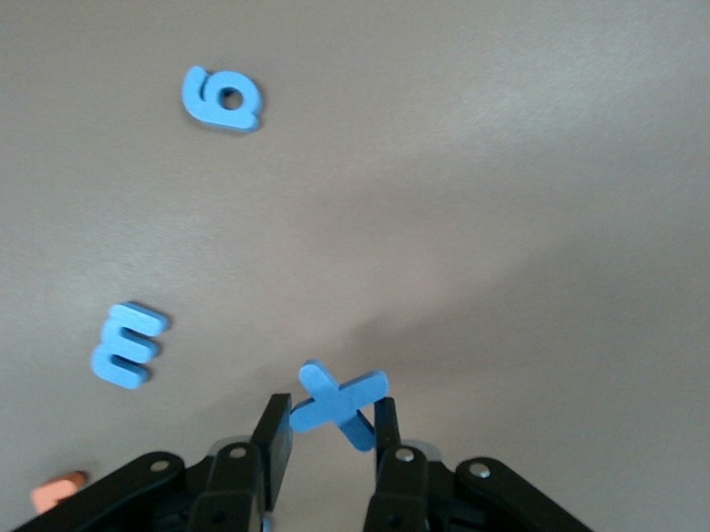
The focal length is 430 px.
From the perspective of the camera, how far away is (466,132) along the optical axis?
8.02 inches

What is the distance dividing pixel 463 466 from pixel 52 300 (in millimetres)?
198

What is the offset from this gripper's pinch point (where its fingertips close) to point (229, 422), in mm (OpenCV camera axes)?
(-54, 13, 48)

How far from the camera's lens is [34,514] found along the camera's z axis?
8.35 inches

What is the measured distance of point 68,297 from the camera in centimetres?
20.3

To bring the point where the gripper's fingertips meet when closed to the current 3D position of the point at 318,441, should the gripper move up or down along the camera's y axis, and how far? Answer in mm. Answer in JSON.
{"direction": "down", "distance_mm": 23}

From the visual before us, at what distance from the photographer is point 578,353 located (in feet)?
0.713

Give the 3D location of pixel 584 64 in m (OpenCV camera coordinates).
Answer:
(0.108, -0.098, 0.203)

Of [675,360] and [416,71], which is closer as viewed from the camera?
[416,71]

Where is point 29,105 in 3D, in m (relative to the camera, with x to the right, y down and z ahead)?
(-0.149, -0.075, 0.194)

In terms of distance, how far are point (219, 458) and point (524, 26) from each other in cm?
21.9

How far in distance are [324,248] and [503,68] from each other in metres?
0.120

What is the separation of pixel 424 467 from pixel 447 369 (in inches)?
4.15

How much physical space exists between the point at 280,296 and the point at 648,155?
0.632ft

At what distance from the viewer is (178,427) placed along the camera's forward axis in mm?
211

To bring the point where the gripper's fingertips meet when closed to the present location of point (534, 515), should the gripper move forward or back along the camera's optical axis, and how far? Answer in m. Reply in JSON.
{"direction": "back", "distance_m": 0.072}

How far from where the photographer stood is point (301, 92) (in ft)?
0.651

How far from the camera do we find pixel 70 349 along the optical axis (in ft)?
0.673

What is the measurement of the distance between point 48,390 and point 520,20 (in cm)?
28.7

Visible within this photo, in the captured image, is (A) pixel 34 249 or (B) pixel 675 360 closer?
(A) pixel 34 249

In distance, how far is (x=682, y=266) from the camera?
0.707 feet

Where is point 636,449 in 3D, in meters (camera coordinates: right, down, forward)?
(0.146, 0.094, 0.224)

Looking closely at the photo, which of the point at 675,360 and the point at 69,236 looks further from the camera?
the point at 675,360

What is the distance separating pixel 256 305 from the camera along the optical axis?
0.207 m

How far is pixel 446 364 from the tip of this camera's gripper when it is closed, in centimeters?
7.5
